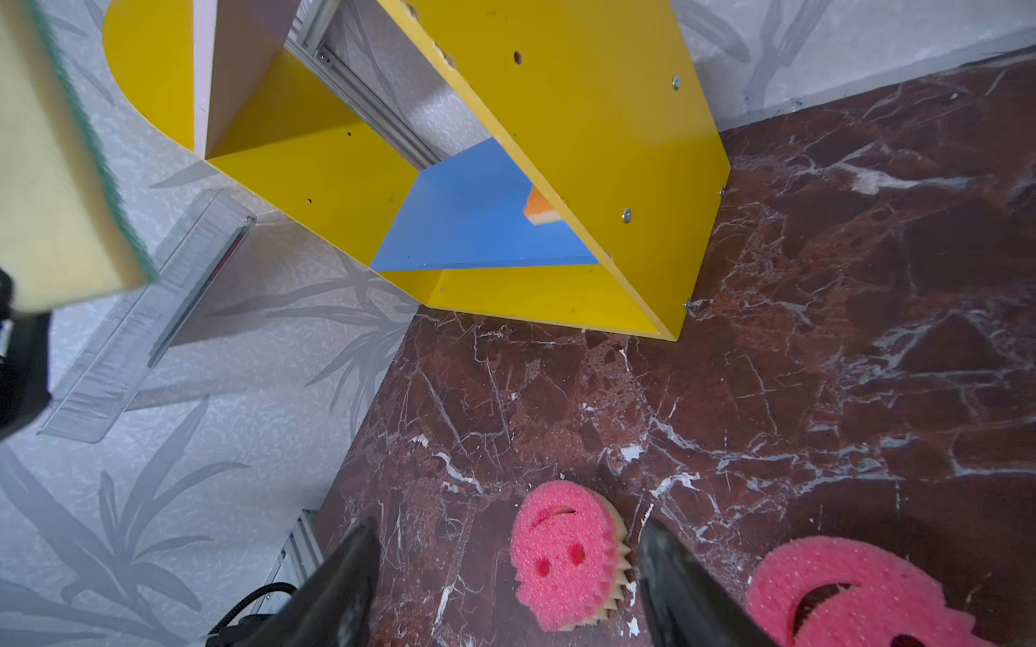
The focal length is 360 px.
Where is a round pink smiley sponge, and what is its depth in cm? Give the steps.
Position in the image: (570, 551)
Opposite edges: (512, 562), (625, 546)
Span in pixels = sqrt((625 - 512)**2 + (562 - 546)**2) = 114 px
Actual span ~ 10.2 cm
Distance from the camera = focal length * actual span / span in pixels = 360 * 10.2 / 114 = 32.2 cm
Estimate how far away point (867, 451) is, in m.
0.24
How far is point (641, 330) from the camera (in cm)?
37.8
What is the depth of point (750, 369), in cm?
30.5
